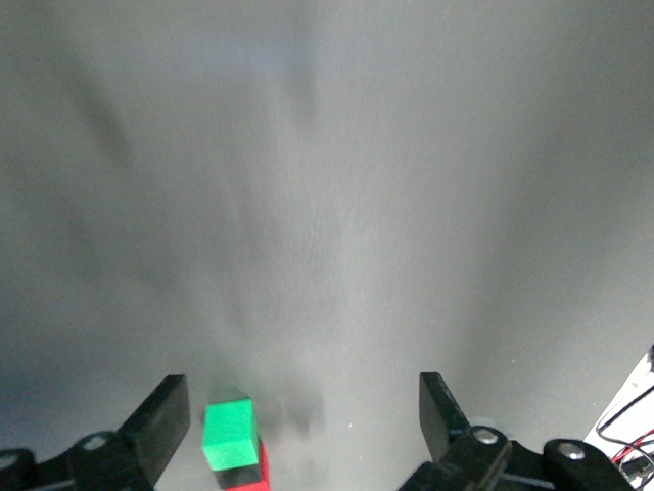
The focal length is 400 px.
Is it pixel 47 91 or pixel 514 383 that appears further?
pixel 514 383

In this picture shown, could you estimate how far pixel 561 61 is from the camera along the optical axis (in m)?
0.20

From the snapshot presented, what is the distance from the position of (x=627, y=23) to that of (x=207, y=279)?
256 millimetres

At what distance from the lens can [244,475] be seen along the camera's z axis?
31.2 centimetres

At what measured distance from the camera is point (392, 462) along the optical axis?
1.372ft

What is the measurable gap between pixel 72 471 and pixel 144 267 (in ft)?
0.47

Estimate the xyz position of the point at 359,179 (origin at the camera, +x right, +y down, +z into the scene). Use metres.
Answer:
(0.016, -0.038, 0.215)

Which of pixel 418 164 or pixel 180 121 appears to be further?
pixel 418 164

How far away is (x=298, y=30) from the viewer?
0.552ft

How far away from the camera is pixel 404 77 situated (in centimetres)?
18.8

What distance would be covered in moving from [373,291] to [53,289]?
19.1cm

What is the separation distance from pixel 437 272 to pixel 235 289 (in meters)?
0.13

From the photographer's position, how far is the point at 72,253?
0.690 ft

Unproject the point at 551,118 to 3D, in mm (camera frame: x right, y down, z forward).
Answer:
(121, -72, 214)

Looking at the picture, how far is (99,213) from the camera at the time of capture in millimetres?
200

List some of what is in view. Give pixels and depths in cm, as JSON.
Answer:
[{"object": "green cube", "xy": [226, 431], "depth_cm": 28.5}]

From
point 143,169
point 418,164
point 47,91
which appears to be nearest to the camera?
point 47,91

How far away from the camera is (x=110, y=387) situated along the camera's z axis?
0.28 metres
